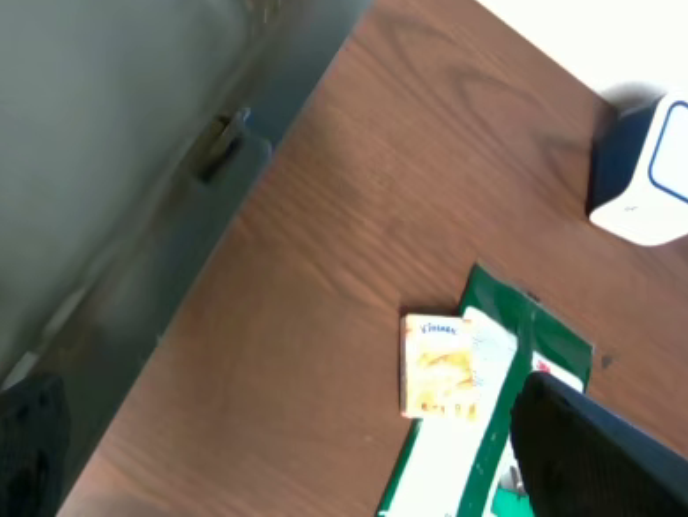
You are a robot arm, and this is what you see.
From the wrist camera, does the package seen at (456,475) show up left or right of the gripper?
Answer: Right
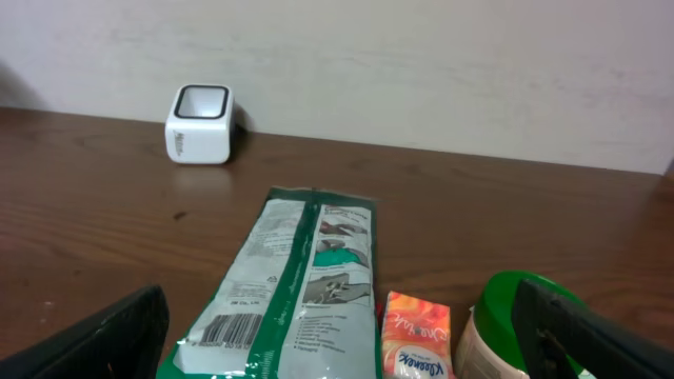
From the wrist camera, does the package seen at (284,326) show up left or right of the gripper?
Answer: Left
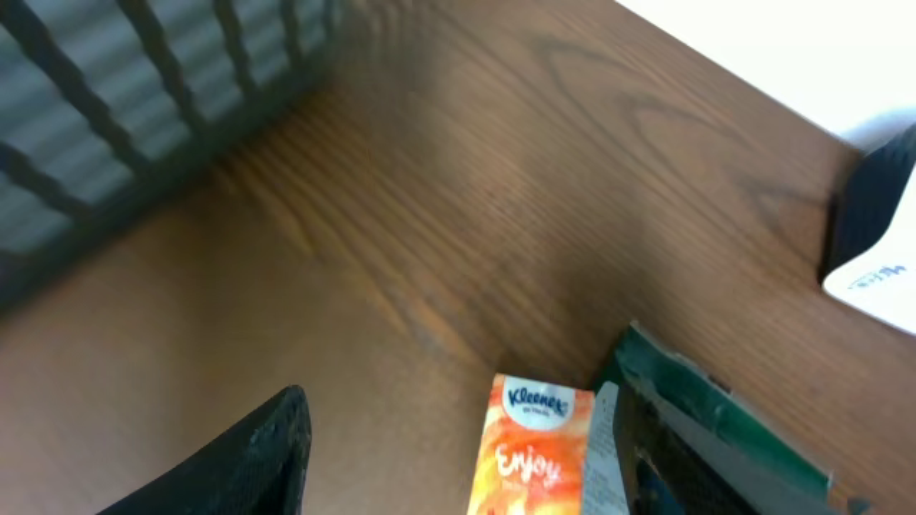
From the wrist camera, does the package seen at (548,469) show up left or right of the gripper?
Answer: Right
